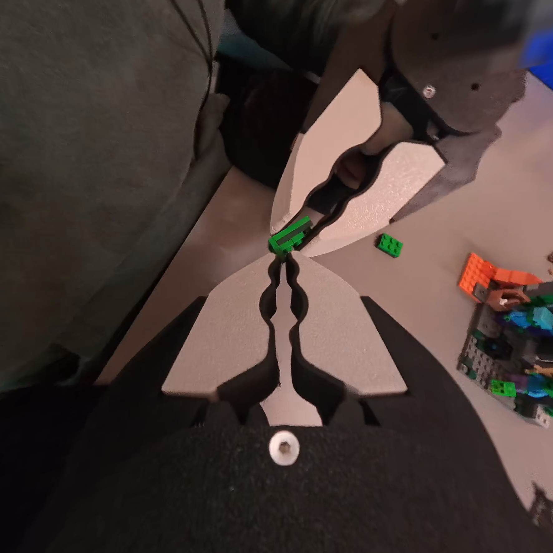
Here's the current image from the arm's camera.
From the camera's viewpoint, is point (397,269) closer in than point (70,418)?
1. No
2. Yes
1
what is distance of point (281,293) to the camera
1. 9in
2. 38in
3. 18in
1
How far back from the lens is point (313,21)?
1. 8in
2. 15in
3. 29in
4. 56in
1
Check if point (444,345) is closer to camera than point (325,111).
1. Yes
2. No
2
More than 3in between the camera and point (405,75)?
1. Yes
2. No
1
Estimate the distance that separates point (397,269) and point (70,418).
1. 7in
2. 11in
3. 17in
2
